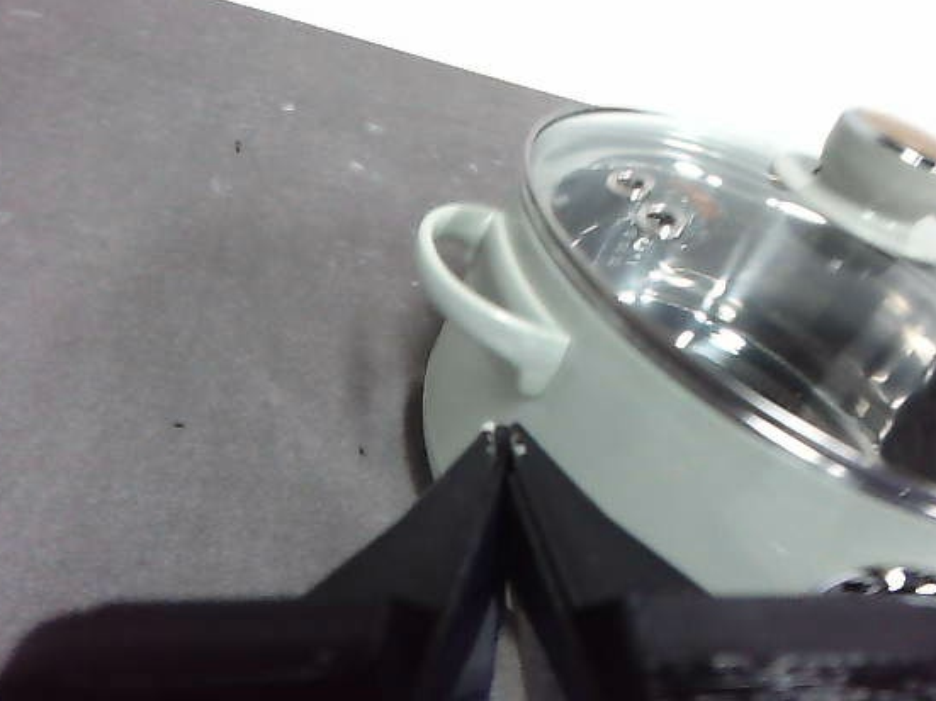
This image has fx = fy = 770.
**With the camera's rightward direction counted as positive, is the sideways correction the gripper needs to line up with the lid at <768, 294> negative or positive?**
positive

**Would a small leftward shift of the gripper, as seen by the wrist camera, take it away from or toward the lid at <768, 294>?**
away from

